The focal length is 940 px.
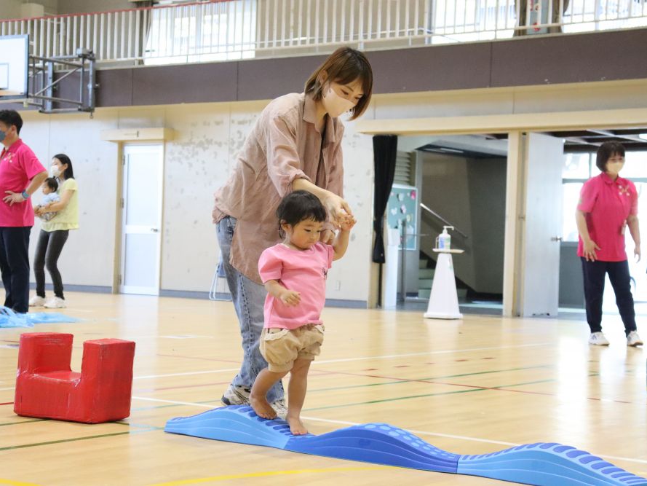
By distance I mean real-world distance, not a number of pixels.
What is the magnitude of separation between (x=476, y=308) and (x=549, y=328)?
403 centimetres

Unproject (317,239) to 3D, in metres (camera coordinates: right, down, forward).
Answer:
(-0.02, -0.01, 2.97)

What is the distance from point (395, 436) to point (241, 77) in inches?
409

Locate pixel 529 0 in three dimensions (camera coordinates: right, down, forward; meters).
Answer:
(2.43, -2.86, 11.03)

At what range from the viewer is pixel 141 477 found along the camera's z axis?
2.34 m

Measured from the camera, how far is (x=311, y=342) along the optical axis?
2934 millimetres

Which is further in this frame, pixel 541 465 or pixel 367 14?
pixel 367 14

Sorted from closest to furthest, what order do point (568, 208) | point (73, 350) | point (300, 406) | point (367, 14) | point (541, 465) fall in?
1. point (541, 465)
2. point (300, 406)
3. point (73, 350)
4. point (367, 14)
5. point (568, 208)

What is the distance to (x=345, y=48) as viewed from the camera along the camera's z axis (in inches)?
121

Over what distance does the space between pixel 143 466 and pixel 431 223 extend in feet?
46.9

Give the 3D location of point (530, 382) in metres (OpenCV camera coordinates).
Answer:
(1.07, 0.72, 4.81)

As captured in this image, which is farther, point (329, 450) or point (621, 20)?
point (621, 20)

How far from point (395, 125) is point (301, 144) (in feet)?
28.5

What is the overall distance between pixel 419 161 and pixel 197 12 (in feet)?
13.6

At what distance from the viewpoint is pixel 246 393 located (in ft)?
11.0

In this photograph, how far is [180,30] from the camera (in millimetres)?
13698

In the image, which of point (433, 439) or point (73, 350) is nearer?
point (433, 439)

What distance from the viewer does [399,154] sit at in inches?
565

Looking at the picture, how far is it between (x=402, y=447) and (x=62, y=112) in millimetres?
12314

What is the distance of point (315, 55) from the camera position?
1202cm

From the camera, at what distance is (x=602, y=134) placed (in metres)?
13.3

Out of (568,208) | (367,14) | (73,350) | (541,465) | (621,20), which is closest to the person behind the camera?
(541,465)

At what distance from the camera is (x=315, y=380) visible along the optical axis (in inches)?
181
